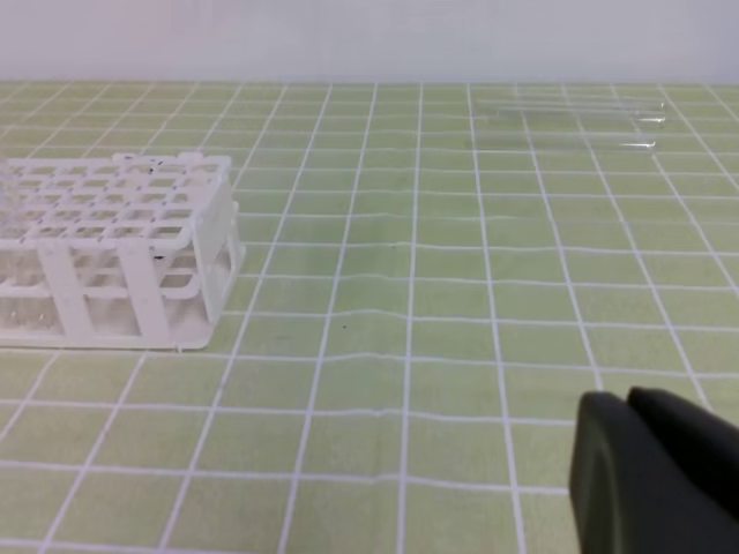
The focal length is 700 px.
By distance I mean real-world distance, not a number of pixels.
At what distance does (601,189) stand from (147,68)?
0.497 metres

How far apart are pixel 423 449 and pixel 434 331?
0.285 ft

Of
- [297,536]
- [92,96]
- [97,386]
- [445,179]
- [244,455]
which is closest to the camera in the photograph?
[297,536]

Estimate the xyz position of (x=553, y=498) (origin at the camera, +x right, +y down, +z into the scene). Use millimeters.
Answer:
(81, 83, 292)

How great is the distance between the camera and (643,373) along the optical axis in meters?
0.354

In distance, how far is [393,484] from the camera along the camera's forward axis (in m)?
0.300

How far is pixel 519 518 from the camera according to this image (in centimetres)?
28.4

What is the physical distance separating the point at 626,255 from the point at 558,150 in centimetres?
16.7

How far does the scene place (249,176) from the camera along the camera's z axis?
55.9 cm

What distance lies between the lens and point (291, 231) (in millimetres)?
483

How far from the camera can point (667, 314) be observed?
0.393m

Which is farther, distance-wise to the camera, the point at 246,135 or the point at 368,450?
the point at 246,135

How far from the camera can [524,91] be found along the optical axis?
702 mm

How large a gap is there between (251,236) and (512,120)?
292 mm

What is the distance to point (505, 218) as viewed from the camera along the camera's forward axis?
0.489 metres

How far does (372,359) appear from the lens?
1.206 ft

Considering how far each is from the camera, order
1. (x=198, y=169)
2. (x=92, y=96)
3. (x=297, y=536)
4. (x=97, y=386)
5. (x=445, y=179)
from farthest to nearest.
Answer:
(x=92, y=96), (x=445, y=179), (x=198, y=169), (x=97, y=386), (x=297, y=536)

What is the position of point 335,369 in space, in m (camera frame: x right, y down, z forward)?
(-0.011, 0.037, 0.361)

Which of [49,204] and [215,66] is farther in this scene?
[215,66]

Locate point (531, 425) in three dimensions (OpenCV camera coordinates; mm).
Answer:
(81, 59, 326)

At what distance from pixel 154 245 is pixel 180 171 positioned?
86mm

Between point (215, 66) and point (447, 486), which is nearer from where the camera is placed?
point (447, 486)

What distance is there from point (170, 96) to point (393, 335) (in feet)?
1.492
